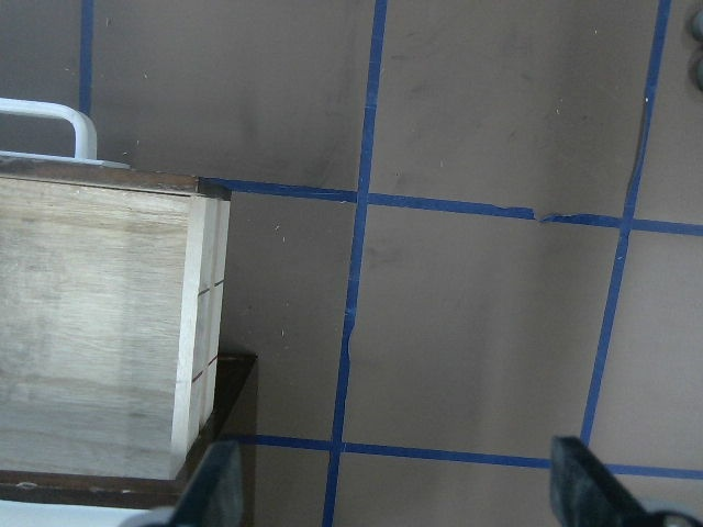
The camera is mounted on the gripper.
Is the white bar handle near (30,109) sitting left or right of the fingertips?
left
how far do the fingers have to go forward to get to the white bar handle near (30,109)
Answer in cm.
14.4
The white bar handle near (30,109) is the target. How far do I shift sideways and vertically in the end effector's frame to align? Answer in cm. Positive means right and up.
(-19.9, 13.3)
